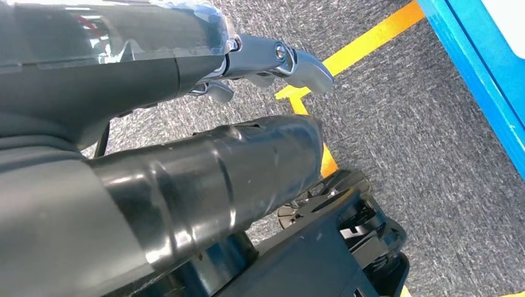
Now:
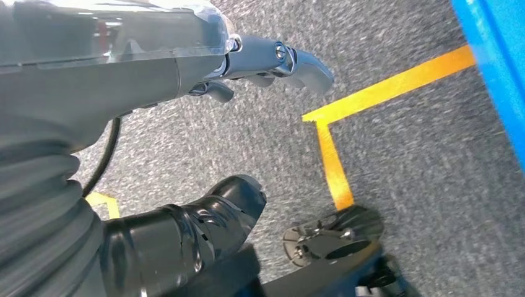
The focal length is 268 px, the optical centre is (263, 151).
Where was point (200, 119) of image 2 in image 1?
[177, 116]
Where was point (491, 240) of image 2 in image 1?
[466, 177]
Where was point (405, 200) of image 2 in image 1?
[385, 156]
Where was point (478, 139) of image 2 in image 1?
[440, 86]
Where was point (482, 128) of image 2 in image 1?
[443, 75]
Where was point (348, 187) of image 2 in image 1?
[330, 154]
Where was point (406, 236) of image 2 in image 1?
[391, 189]
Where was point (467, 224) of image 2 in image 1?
[443, 167]
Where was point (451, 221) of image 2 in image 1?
[429, 167]
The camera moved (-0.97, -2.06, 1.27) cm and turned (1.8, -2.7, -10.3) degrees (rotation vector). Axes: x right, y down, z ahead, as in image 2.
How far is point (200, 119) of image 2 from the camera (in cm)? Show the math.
In image 1: (177, 116)
Lens distortion: small
Without the rotation = (177, 116) rotated by (-1.8, 2.7, 10.3) degrees = (198, 111)
Parallax in y = 111 − 119 = -8 px, too small to triangulate
Depth by eye ≈ 65.1 cm
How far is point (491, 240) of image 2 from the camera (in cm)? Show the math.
In image 1: (466, 177)
Lens distortion: small
Without the rotation = (466, 177) rotated by (-1.8, 2.7, 10.3) degrees = (479, 225)
Parallax in y = 225 − 240 = -15 px
Pixels from centre = 225 − 151 = 74 px
Depth = (focal length × move down − pixels from centre × move ahead) / parallax = (268 × (-2.06) − 74 × 1.27) / (-15) = (-552.08 − 93.98) / (-15) = -646.06 / (-15) = 43.1 cm
